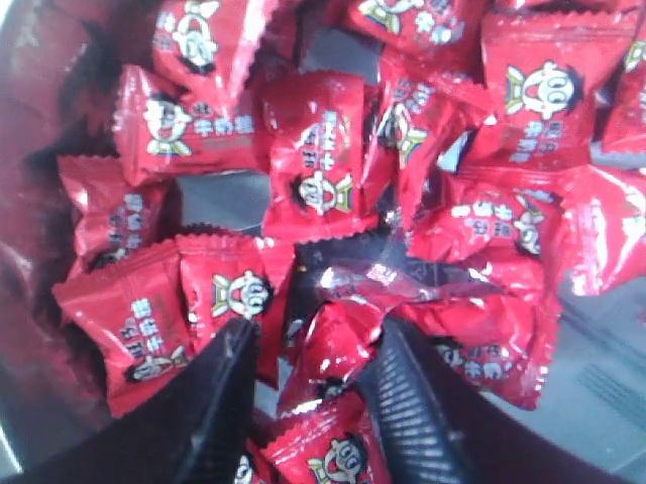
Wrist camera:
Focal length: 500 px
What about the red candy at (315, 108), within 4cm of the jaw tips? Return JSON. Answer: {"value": false}
